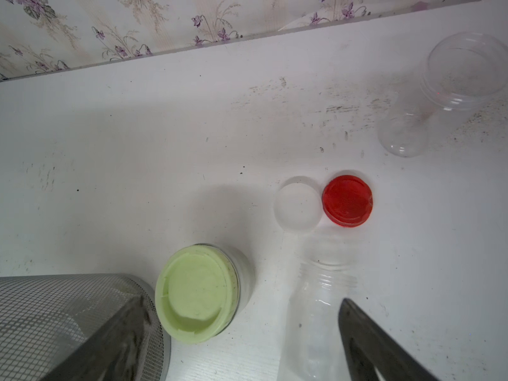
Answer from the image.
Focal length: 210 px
For the pale green lid at (196, 293), the width is 3.2 inches.
In camera coordinates, the pale green lid at (196, 293) has a depth of 8.1 inches.
A straight line from the white lid at (297, 203) to the pale green lid at (196, 293) would be 6.7 inches long.
The white lid at (297, 203) lies at roughly 11.7 inches from the camera.
In reality, the white lid at (297, 203) is 2.6 inches wide.
The camera is separated from the red lid at (347, 201) by 11.0 inches.
